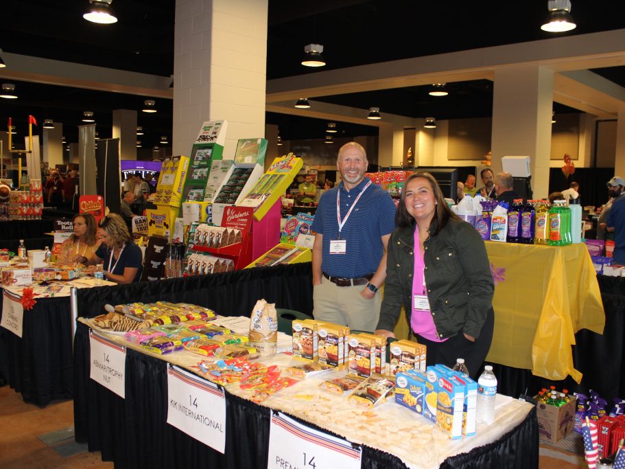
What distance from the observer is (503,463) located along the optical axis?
1725 millimetres

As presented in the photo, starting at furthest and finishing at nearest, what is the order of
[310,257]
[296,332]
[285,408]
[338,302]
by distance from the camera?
[310,257]
[338,302]
[296,332]
[285,408]

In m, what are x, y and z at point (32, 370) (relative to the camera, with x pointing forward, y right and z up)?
(3.88, -1.92, -0.93)

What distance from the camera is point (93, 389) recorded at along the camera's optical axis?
3.00 meters

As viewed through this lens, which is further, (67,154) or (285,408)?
(67,154)

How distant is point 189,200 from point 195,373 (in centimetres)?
321

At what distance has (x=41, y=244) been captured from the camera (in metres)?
7.46

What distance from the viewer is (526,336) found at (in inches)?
143

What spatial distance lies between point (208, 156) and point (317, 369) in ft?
11.0

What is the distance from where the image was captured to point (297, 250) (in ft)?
15.0

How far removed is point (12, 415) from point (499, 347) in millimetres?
3338

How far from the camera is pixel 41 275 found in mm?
4354

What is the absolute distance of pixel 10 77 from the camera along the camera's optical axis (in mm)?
11069

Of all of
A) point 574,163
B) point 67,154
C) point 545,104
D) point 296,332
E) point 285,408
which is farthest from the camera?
point 67,154

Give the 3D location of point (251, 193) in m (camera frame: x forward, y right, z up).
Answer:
(4.69, -0.51, 0.34)

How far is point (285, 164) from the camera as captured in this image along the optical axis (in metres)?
4.70

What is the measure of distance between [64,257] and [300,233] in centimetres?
231

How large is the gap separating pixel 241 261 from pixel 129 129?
1405 centimetres

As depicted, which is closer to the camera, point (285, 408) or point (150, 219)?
point (285, 408)

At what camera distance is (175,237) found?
17.2ft

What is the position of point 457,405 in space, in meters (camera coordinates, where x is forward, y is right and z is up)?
(1.64, 0.42, -0.50)

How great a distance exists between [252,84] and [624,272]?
3.77m

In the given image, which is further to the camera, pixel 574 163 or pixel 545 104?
pixel 574 163
